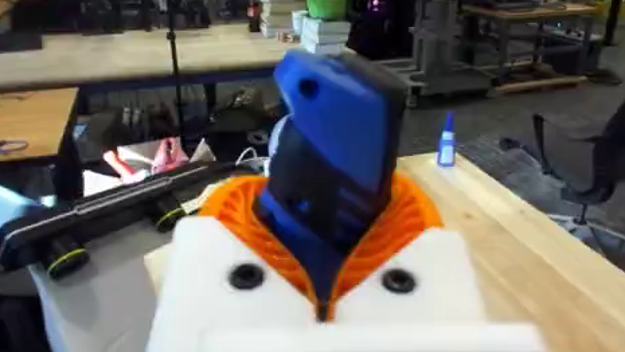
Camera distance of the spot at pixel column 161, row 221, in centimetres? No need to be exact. About 28 centimetres.
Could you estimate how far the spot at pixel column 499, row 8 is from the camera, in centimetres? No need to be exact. About 378 centimetres.
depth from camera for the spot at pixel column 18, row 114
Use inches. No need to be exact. About 60 inches.
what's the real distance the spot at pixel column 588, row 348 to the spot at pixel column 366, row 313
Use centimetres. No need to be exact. About 58 centimetres.
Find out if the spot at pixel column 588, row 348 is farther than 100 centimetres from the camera Nope.
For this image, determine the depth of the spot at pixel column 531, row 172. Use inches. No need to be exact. About 106 inches.
